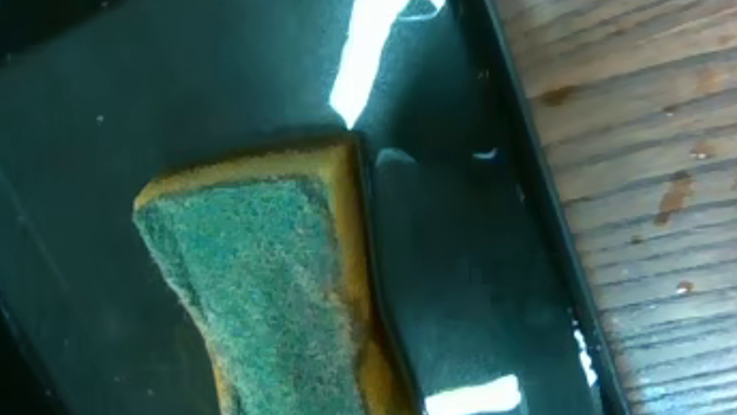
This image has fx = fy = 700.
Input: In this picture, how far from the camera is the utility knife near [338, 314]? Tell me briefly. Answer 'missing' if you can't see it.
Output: missing
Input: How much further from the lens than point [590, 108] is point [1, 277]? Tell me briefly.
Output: Roughly 4.3 centimeters.
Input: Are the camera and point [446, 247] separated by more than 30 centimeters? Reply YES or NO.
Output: NO
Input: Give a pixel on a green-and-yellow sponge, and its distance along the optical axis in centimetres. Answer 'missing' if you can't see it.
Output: [286, 321], 17.6 centimeters
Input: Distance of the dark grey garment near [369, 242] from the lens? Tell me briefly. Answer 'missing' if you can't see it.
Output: missing
